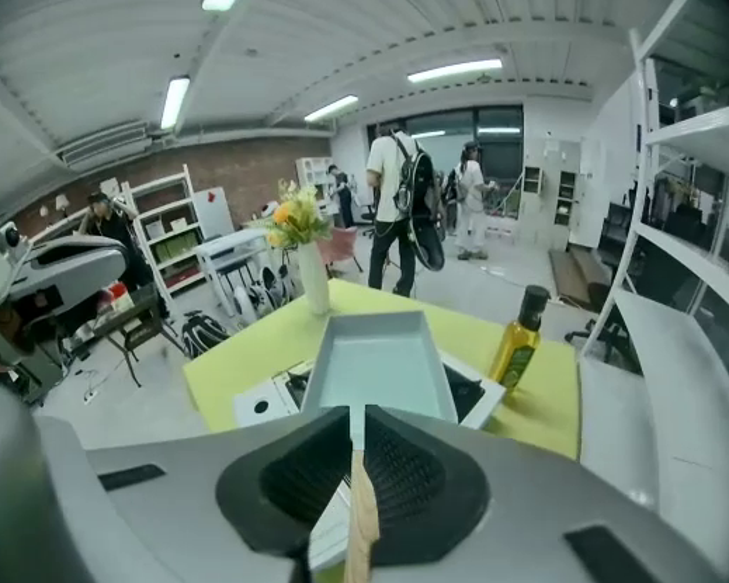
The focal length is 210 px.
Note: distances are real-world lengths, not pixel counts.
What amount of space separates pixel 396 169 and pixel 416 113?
3798mm

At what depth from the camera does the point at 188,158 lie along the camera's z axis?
9.719ft

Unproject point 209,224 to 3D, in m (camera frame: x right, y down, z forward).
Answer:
(-2.642, -1.195, 3.106)

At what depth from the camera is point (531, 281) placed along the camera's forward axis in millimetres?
2261

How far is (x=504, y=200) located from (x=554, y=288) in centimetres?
236.8

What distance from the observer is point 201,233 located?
10.192 ft

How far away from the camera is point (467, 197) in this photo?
2.628m

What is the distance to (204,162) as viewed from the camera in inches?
126.49

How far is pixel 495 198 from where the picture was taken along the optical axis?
380.7 centimetres

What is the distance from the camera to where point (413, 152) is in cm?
140.3

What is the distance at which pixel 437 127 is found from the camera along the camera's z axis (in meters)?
3.900

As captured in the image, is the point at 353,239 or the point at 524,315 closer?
the point at 524,315

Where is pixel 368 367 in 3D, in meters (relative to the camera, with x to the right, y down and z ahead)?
(0.007, 0.110, 0.297)

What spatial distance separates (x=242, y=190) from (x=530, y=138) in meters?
5.487

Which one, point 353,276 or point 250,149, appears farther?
point 250,149

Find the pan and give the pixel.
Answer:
(384, 367)

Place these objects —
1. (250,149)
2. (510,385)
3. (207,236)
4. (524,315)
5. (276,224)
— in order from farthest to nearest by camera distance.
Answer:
(250,149)
(207,236)
(276,224)
(510,385)
(524,315)

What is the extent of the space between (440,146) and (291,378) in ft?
17.466
